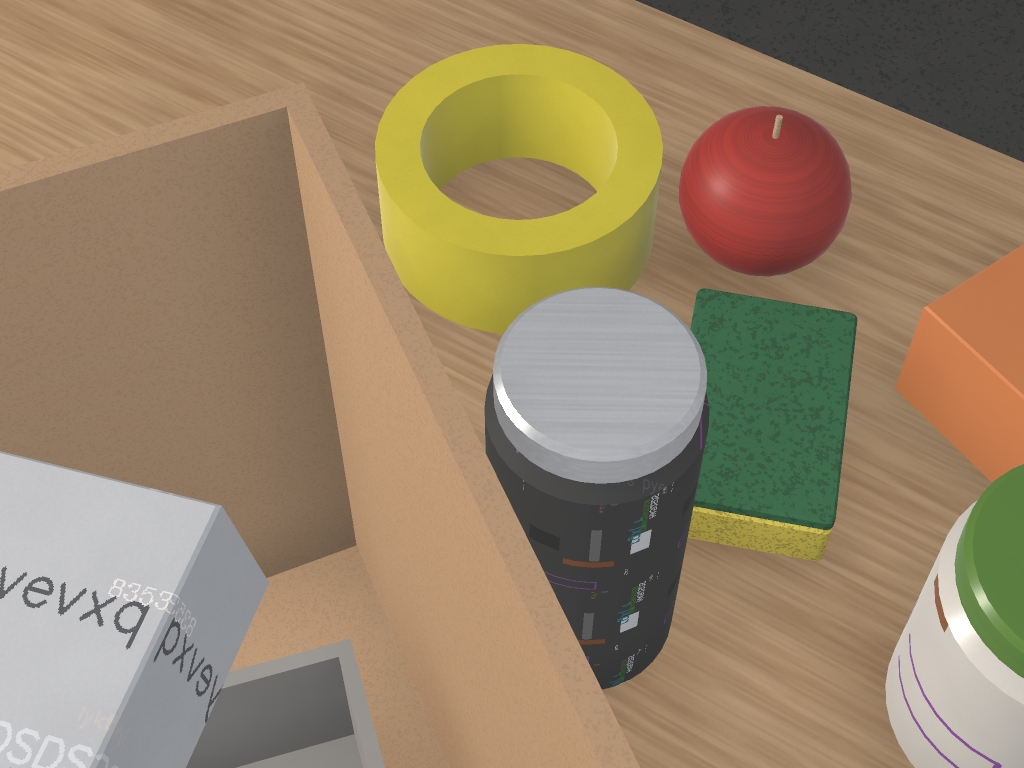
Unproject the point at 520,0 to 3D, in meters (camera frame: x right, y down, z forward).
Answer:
(0.004, -0.175, 0.727)

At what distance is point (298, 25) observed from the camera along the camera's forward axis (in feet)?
2.351

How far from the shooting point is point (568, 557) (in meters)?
0.453

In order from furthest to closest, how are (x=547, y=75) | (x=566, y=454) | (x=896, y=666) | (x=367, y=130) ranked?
(x=367, y=130)
(x=547, y=75)
(x=896, y=666)
(x=566, y=454)

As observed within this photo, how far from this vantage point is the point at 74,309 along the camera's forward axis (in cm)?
40.8

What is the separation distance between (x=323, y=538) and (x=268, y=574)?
0.024 meters

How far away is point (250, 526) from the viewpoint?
20.61 inches

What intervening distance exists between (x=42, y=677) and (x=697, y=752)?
0.266m

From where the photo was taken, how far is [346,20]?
0.719 m

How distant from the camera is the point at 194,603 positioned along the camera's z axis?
326mm

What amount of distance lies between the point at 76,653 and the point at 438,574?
109 millimetres

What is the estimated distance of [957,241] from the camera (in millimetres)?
646

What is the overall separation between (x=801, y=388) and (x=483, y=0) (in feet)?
0.867

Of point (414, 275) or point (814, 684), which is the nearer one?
point (814, 684)

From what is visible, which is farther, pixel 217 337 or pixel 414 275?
pixel 414 275

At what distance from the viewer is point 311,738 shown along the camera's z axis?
511 millimetres

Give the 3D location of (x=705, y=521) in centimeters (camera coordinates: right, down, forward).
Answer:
(6.7, 4.8, 55.3)
